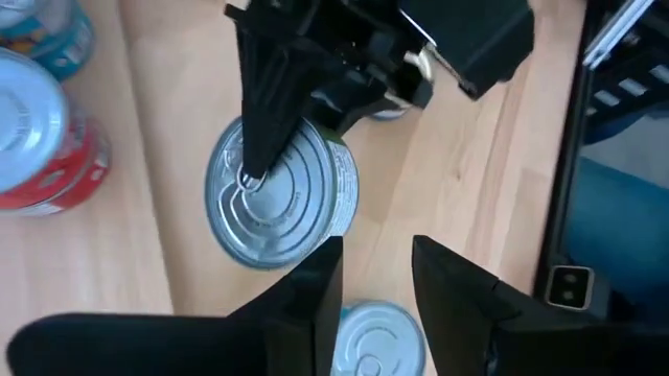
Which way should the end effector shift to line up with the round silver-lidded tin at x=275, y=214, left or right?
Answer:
Left.
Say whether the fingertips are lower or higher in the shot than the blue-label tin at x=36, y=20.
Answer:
Lower.
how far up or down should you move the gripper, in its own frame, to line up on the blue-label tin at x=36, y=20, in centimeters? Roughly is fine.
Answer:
Up 8 centimeters.
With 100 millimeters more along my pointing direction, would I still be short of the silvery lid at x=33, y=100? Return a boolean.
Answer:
False
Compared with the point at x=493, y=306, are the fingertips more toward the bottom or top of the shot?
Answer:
Top.
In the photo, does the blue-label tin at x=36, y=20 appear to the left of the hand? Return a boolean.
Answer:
True
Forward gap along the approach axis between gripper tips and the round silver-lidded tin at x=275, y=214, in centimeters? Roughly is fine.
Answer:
6 centimeters.
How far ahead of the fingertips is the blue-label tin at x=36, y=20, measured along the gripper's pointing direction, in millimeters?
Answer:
122 millimeters.
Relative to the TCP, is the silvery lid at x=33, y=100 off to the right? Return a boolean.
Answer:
False
